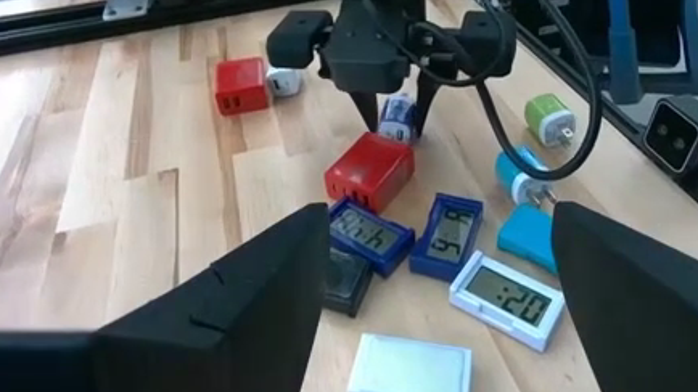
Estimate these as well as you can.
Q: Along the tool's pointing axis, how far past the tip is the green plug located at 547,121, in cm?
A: 29.8 centimeters ahead.
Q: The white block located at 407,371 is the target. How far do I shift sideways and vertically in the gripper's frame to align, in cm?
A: Aligning the claw with the white block located at 407,371 in the gripper frame takes 0.6 centimeters to the left and 15.7 centimeters down.
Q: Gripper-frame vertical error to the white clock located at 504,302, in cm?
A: The up/down move of the end effector in its own frame that lines it up with the white clock located at 504,302 is 14.5 centimeters down.
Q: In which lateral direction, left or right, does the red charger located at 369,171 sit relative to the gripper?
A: The answer is left.
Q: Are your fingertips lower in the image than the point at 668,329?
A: No.
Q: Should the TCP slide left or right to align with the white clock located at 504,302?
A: From what I can see, right.
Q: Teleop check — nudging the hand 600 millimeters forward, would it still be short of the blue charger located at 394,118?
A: No
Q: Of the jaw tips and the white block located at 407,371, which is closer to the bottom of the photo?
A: The white block located at 407,371 is closer to the bottom edge than the jaw tips.
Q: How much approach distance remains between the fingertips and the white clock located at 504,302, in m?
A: 0.157 meters ahead.
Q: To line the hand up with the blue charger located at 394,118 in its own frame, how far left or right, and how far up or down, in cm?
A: Go 1.5 centimeters to the left and 8.5 centimeters down.
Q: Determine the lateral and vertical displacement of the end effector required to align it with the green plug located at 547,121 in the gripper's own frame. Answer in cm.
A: The in-plane displacement from the gripper axis to the green plug located at 547,121 amounts to 10.8 centimeters to the right and 8.0 centimeters down.
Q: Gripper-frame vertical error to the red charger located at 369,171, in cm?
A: The gripper's vertical error to the red charger located at 369,171, expressed in its own frame, is 10.2 centimeters down.
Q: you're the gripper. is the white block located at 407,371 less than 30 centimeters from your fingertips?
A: Yes
